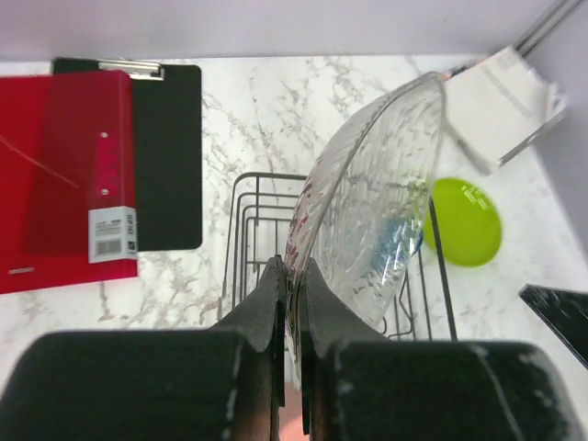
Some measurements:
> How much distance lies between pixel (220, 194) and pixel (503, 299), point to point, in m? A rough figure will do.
0.46 m
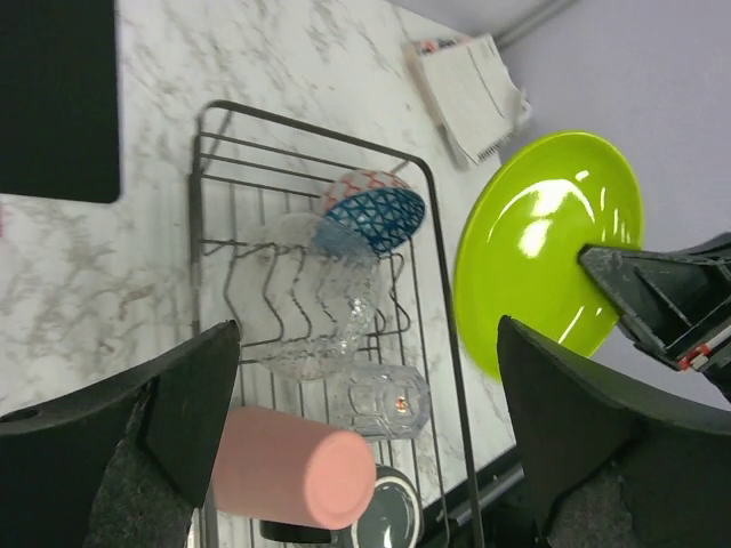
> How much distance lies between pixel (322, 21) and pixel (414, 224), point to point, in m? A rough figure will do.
0.32 m
